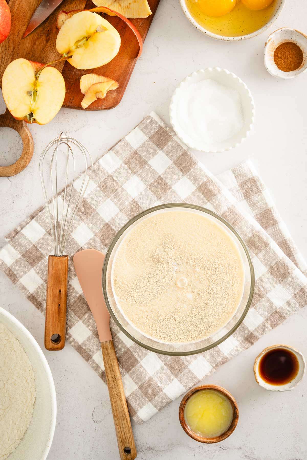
distance camera to the wire whisk @ (61, 226): 60.4 centimetres
the wooden pinch bowl @ (216, 437) depth estimate: 57.2 centimetres
the white ceramic bowl @ (227, 82) distance from viewpoint: 59.5 centimetres
measured distance the wooden pinch bowl @ (216, 437) to the white ceramic bowl @ (227, 82): 42.5 centimetres
the glass bowl @ (178, 346) depth from viewpoint: 54.0 centimetres
how much farther point (159, 169) is than point (184, 311): 7.9 centimetres
